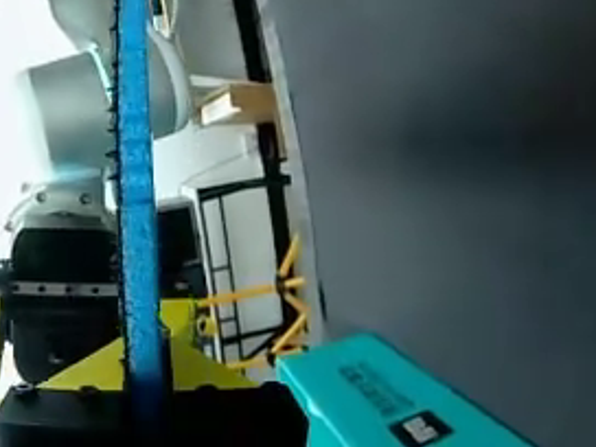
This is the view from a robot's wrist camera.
- Could you estimate how far point (218, 62) is from the camera? No need to be exact.
- 3.2 meters
- How far is point (49, 200) from me, looking through this camera? No need to be exact.
- 0.3 meters
- Which is the closer of the two, point (310, 69) or point (237, 218)?
- Point (310, 69)
- From where this photo was taken, how far away is point (292, 281)? No need to be exact.
- 2.4 meters
- Which is farther from the spot the photo was taken from, point (480, 430) or point (299, 329)?
- Point (299, 329)
- Point (480, 430) to point (299, 329), how far? No need to be exact.
- 2.6 meters
